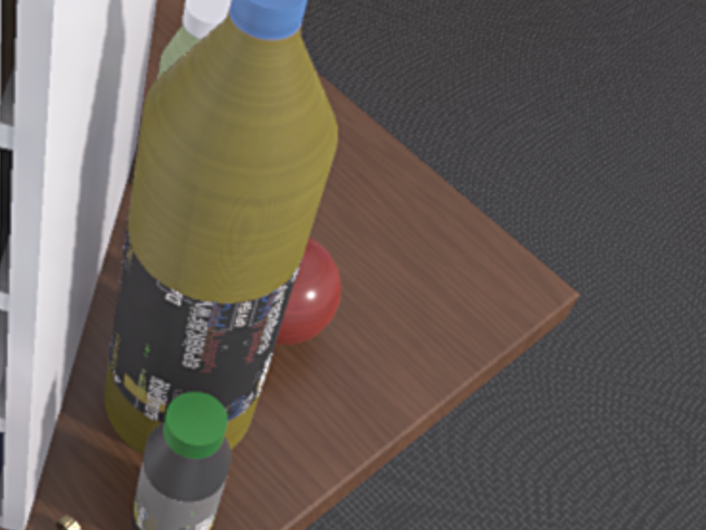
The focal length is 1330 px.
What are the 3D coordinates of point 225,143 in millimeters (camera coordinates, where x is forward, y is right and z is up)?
(560, -54, 51)

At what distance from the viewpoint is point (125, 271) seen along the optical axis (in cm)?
65.7

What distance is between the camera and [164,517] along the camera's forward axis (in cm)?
67.4

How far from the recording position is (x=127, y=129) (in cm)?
78.9

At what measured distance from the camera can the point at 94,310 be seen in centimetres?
79.8

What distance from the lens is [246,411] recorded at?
736mm

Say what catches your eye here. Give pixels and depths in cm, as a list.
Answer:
- bottle [219,210]: 57.7 cm

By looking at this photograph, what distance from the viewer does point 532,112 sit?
7.896 ft

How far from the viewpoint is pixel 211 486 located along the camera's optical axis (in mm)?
655

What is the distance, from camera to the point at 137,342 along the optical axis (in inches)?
26.57
